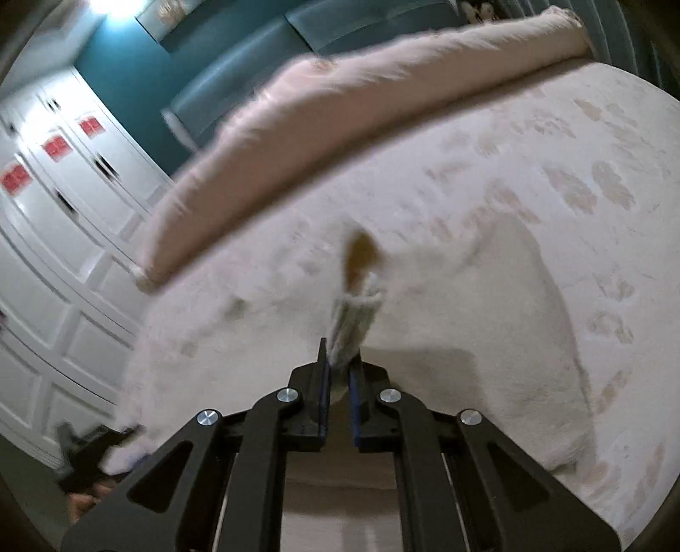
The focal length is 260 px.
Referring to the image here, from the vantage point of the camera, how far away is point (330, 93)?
0.439 metres

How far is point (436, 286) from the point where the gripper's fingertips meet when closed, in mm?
123

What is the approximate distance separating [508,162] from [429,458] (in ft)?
1.081

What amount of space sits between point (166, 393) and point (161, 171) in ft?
6.222

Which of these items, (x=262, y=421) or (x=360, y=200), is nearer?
(x=262, y=421)

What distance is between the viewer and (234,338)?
324 mm

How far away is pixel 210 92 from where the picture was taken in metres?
1.119

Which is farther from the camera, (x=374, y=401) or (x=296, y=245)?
(x=296, y=245)

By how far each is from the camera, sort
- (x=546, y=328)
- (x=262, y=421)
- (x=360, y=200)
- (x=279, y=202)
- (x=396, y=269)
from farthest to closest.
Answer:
1. (x=279, y=202)
2. (x=360, y=200)
3. (x=396, y=269)
4. (x=546, y=328)
5. (x=262, y=421)

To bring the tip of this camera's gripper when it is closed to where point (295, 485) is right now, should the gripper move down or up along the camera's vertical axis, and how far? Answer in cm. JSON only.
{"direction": "down", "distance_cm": 13.5}

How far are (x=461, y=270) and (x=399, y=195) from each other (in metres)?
0.150

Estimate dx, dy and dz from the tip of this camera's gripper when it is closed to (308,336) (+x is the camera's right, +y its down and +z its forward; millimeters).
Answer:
(-33, 24, 129)

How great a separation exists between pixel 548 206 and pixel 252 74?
61.59 inches

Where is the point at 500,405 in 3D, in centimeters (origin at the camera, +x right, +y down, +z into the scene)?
(10.6, 8.4, 13.2)

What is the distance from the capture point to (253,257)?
431mm

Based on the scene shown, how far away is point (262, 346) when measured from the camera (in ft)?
0.939

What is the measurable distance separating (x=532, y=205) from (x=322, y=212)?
0.965 feet

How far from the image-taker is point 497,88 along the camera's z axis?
37.9 cm

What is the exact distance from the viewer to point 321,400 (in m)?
0.081

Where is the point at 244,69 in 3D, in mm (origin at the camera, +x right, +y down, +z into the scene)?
(-541, -1188, 1054)

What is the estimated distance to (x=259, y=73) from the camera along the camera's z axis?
107.8 centimetres

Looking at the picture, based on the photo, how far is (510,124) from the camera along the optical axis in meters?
0.287

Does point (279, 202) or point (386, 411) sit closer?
point (386, 411)

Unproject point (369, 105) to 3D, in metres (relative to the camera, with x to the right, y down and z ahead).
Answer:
(0.063, -0.360, 0.457)

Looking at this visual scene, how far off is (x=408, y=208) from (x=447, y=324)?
0.158m

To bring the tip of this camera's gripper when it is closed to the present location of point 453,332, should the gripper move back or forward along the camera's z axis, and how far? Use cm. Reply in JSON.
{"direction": "forward", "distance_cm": 5.4}

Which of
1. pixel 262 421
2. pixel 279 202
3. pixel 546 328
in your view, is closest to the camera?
pixel 262 421
